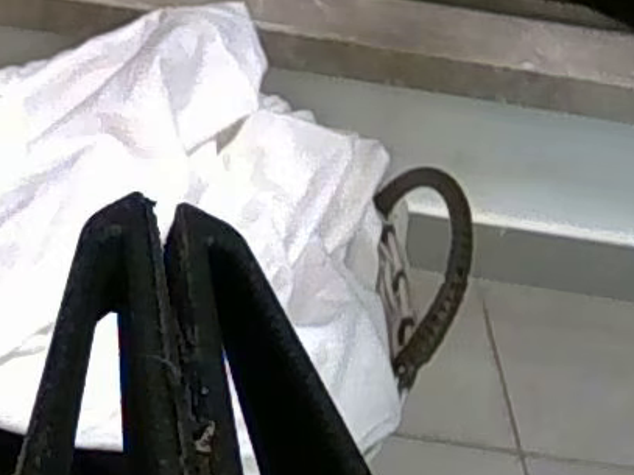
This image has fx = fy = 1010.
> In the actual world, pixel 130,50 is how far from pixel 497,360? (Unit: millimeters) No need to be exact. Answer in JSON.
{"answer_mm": 562}
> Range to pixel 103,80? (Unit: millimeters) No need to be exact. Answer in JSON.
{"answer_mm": 680}
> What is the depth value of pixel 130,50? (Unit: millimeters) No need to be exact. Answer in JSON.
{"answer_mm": 687}
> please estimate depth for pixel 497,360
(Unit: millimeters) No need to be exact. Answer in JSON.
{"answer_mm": 1088}
